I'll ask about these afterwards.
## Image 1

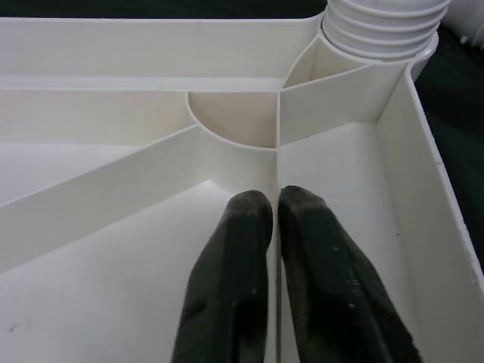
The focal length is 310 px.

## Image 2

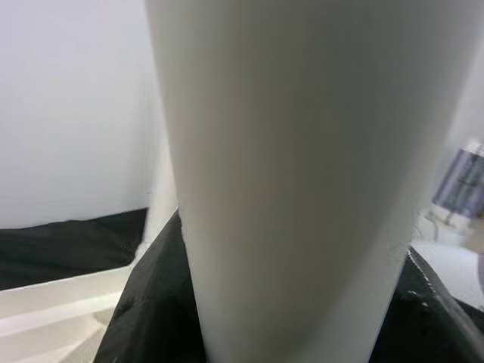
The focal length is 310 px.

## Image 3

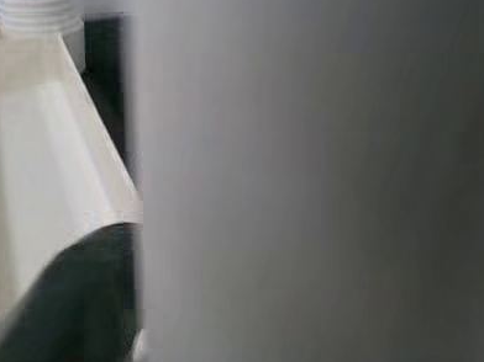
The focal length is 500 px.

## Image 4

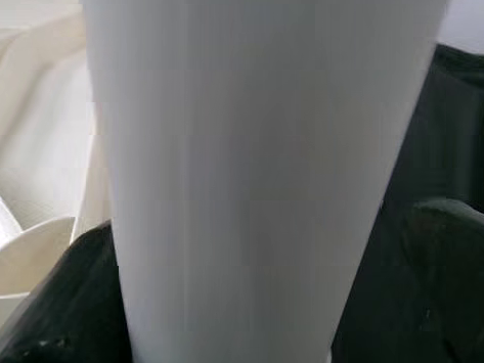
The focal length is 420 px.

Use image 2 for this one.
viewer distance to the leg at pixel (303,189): 2.1 inches
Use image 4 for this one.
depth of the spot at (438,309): 3.2 inches
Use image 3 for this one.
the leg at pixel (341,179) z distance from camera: 2.0 inches
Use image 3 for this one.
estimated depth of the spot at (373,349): 2.4 inches
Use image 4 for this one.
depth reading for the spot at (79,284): 2.5 inches
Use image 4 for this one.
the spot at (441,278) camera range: 3.2 inches
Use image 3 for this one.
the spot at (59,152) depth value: 10.6 inches
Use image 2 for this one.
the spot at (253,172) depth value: 2.1 inches
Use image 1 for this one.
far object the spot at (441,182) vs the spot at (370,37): the spot at (370,37)
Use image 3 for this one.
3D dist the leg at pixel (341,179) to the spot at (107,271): 1.6 inches
